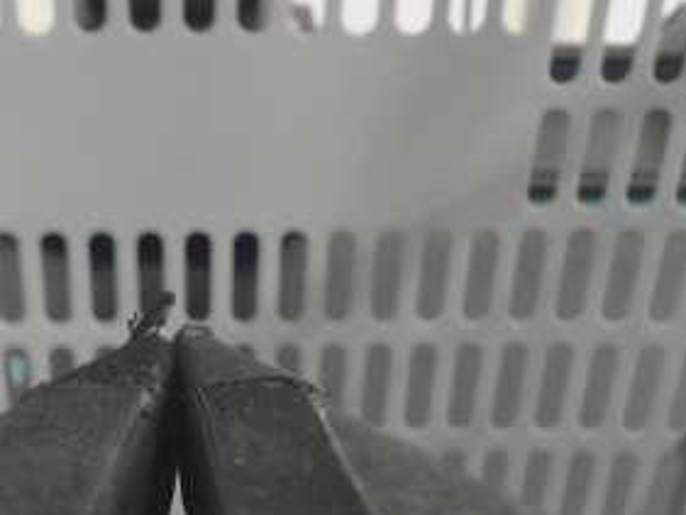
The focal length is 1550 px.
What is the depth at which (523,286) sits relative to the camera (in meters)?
0.540

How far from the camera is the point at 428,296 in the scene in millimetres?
539

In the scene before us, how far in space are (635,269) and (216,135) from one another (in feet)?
0.507

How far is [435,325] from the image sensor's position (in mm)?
533

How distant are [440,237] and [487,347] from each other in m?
0.043

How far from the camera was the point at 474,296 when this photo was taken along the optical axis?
21.32 inches

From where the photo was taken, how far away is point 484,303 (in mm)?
543

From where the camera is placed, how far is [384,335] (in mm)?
531

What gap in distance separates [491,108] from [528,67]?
0.056 feet

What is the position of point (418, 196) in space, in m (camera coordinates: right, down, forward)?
(0.024, -0.020, 0.506)

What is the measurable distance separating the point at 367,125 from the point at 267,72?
0.037 m

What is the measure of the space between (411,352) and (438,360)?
1.0 cm

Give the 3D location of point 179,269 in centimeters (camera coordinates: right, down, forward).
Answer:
(-5.4, 0.4, 50.9)

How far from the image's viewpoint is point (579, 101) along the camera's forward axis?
1.646 feet

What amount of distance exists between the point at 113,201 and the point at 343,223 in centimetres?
7.5

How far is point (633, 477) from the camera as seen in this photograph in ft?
1.888

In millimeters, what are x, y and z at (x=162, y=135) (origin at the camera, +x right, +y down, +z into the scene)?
(-56, -38, 485)

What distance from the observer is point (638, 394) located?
566 millimetres
